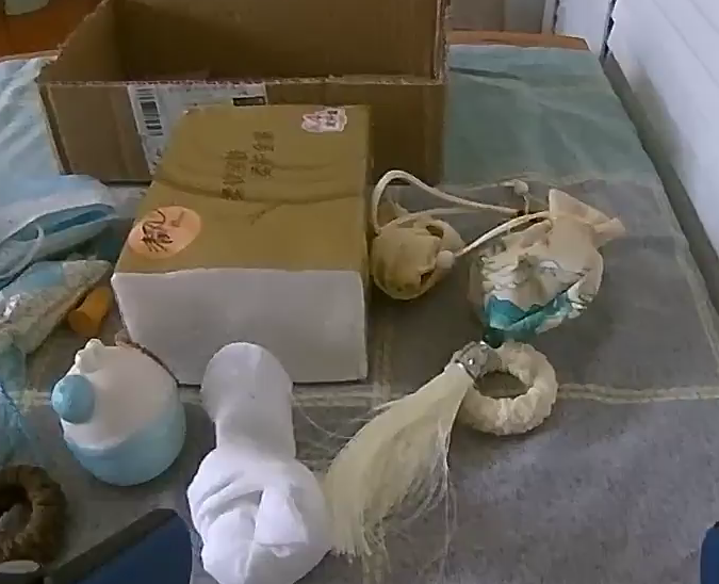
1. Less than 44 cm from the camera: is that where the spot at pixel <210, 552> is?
yes
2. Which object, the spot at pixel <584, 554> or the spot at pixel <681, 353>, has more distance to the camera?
the spot at pixel <681, 353>
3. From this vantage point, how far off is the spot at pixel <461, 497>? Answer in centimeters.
~27.2 cm
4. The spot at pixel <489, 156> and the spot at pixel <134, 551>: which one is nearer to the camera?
the spot at pixel <134, 551>
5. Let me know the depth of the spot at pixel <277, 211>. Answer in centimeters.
~30.8 cm
